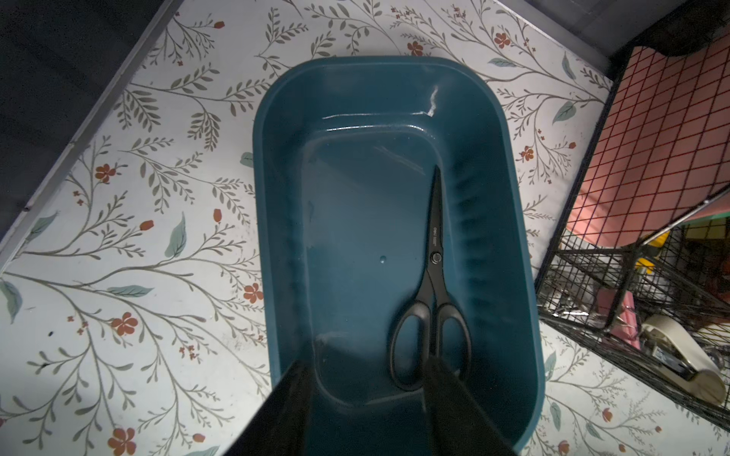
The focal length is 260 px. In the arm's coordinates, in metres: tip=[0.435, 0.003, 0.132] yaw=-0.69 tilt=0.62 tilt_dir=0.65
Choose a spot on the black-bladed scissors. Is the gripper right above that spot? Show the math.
Black-bladed scissors: pixel (432, 287)
Where the gripper would land: (341, 312)
Offset right in the image ≈ 0.076 m
Offset up in the image ≈ 0.018 m
Image right, in the arm's axes = (cos(yaw), sin(yaw)) = (cos(-0.69), sin(-0.69)) = (0.771, -0.637)
Image up, in the arm's axes = (-sin(yaw), cos(yaw)) = (0.637, 0.771)
Move = offset right × image right + offset up × image up = 0.076 × (0.771, -0.637) + 0.018 × (0.637, 0.771) = (0.070, -0.035) m
Target = tip + move = (0.435, 0.003) + (0.070, -0.035) = (0.505, -0.032) m
Length of the move = √(0.070² + (-0.035)²) = 0.078 m
Lined up (within 0.02 m)? 0.078 ≥ 0.02, so no
